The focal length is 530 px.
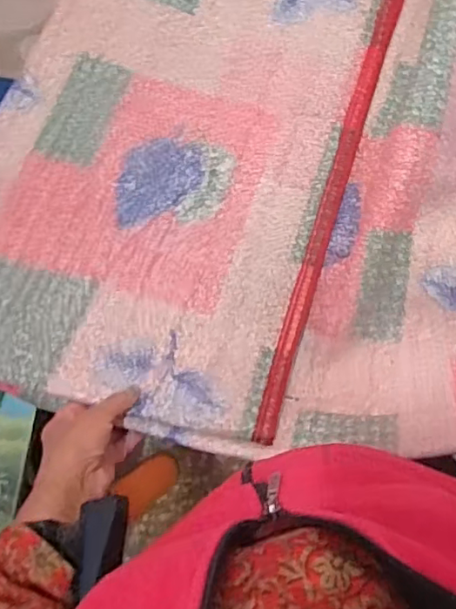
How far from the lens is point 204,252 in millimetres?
707

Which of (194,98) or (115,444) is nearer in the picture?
(115,444)

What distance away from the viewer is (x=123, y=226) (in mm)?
732

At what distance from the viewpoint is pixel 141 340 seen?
69.2 centimetres

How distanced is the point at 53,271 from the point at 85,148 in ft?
0.542

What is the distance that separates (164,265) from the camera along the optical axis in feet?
2.342

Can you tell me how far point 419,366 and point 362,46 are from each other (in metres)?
0.456

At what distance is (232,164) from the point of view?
27.69 inches

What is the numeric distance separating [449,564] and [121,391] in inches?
17.62

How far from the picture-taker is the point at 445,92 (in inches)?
23.86

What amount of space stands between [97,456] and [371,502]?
0.318 meters

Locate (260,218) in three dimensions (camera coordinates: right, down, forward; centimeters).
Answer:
(4.5, -11.7, 69.7)

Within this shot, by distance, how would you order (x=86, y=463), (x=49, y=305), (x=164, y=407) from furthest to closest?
(x=49, y=305)
(x=164, y=407)
(x=86, y=463)

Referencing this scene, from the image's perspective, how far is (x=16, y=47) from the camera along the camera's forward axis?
32.19 inches

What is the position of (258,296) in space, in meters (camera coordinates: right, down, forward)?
(0.043, -0.016, 0.695)

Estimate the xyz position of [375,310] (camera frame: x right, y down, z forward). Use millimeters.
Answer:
(192, 5, 684)

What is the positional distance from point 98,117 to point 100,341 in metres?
0.299

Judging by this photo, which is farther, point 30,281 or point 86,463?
point 30,281

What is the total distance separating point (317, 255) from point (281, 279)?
5.5cm

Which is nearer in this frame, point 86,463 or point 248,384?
point 86,463

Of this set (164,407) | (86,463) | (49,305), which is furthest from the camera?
(49,305)

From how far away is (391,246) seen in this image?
2.134 ft

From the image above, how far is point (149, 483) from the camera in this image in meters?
1.450
